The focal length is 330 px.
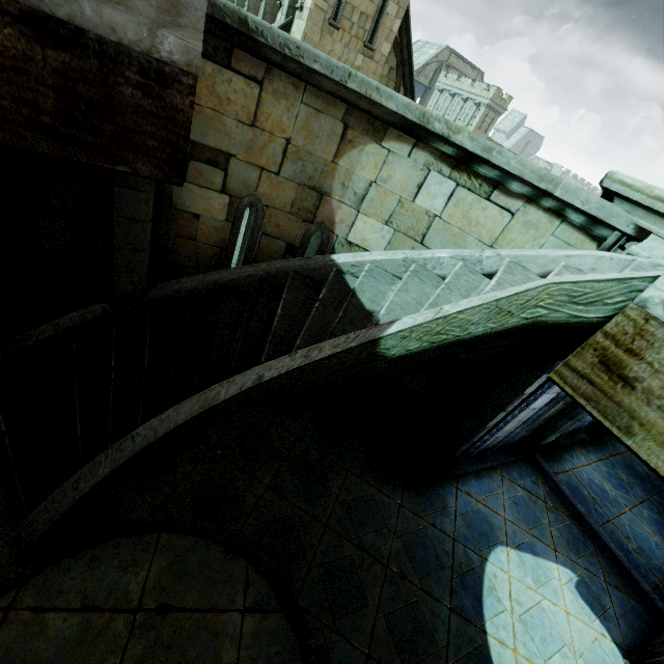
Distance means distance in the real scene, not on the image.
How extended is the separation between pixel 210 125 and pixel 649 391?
4.35 meters

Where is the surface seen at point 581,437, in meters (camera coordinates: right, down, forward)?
(6.39, 2.70, 8.50)

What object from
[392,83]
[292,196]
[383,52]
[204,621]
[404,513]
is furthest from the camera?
[392,83]

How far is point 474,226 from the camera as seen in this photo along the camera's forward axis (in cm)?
401

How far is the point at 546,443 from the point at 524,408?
263 centimetres

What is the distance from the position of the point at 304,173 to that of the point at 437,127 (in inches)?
63.2

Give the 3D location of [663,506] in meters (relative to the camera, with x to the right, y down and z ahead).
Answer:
(7.86, 4.14, 7.87)

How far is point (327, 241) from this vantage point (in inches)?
181

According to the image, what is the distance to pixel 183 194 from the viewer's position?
411 cm

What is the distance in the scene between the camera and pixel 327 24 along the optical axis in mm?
11945

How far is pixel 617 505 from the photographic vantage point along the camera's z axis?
7223 mm

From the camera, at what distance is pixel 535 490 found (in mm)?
6586

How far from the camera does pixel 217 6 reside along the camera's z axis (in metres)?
3.02

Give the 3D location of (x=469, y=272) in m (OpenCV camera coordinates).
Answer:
(1.50, -0.65, 3.63)

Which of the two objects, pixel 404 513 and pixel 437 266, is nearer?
pixel 437 266

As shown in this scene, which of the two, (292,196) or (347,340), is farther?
(292,196)

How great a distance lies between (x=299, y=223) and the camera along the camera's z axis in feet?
14.9

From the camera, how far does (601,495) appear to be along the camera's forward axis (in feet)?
23.8

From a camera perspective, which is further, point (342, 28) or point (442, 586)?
point (342, 28)

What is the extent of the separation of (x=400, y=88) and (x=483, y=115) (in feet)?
143

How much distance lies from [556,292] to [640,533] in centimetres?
870

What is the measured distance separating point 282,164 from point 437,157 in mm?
1839

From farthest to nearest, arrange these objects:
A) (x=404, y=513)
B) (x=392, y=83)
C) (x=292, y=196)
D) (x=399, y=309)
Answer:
1. (x=392, y=83)
2. (x=404, y=513)
3. (x=292, y=196)
4. (x=399, y=309)
